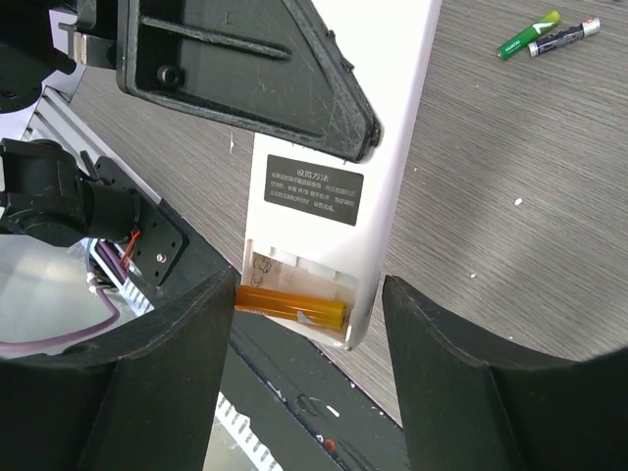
- the spot at (334,327) distance to camera: 134 mm
- the spot at (540,16) depth (from camera): 279 mm
- the spot at (145,402) observed depth: 73 mm
- the spot at (84,214) z-depth: 380 mm
